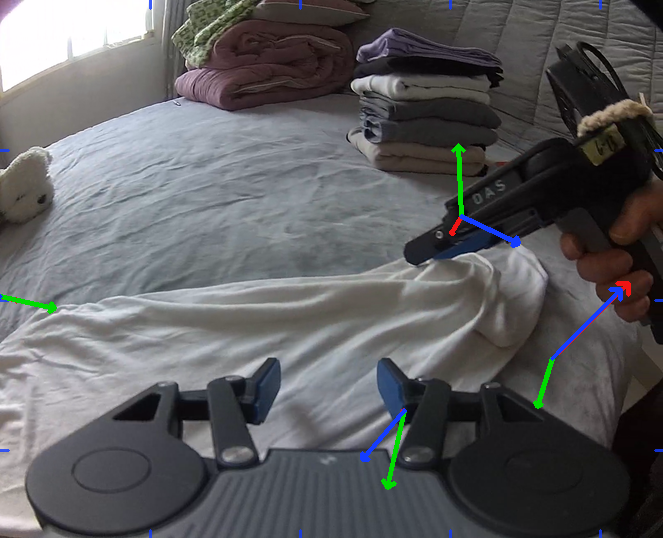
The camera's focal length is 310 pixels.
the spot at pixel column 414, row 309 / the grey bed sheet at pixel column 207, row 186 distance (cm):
30.4
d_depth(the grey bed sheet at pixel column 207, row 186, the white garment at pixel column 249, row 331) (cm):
16.8
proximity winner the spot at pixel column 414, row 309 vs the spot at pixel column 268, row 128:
spot at pixel column 414, row 309
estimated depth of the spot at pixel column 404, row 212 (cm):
32.2
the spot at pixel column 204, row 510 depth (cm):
4.2
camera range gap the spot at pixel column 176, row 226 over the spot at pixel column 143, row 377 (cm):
13.2
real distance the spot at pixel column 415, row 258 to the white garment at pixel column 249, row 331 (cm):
12.4
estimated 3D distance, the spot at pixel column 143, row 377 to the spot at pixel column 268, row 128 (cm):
55.6
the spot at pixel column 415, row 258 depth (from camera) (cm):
21.1
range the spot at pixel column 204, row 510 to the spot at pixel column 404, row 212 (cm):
32.5
